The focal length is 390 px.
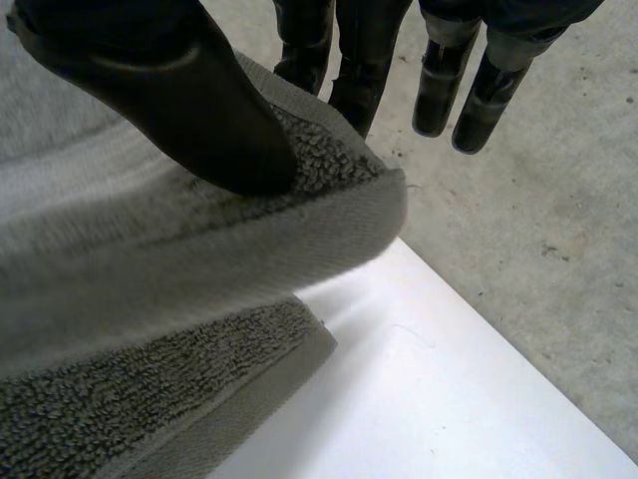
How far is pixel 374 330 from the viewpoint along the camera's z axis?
31.7cm

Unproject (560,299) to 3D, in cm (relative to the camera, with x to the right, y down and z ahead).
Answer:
(26.9, 7.0, 42.7)

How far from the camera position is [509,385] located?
37.8cm

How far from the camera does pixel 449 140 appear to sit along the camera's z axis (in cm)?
46.7

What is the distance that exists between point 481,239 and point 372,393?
0.881 feet

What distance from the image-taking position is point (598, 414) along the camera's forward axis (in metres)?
0.42

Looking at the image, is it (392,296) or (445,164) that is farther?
(445,164)

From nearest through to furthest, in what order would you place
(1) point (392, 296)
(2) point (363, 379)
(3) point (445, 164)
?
1. (2) point (363, 379)
2. (1) point (392, 296)
3. (3) point (445, 164)

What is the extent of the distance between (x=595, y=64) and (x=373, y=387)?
15.34 inches

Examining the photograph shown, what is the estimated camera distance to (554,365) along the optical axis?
0.44 metres

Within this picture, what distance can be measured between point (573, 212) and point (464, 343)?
7.30 inches

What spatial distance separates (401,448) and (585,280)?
0.30 meters

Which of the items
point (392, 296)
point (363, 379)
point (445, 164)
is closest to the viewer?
point (363, 379)

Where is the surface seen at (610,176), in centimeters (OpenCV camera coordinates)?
(30.1, -6.1, 39.6)

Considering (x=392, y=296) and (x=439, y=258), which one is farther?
(x=439, y=258)

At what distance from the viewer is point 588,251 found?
411 millimetres

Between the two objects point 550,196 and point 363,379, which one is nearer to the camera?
point 363,379

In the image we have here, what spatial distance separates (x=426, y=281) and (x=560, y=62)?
0.888 ft

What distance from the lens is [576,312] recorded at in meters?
0.42

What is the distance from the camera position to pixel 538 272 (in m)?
0.43

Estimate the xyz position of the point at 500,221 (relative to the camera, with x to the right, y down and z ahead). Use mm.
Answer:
(212, -17, 448)

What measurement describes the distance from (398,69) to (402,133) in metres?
0.08

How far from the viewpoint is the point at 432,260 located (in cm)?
48.7
